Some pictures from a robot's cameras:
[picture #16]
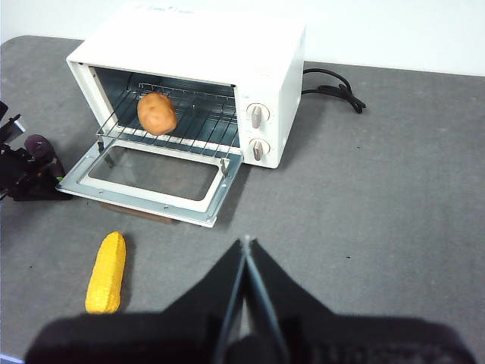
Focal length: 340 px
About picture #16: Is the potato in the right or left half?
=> left
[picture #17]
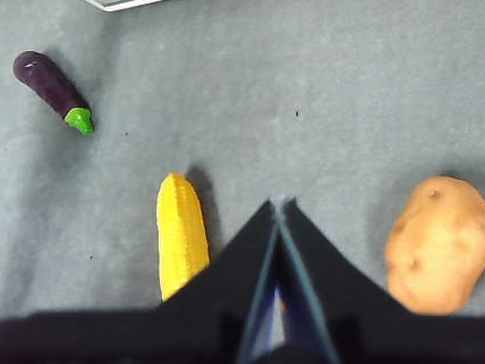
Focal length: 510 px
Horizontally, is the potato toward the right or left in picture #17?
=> right
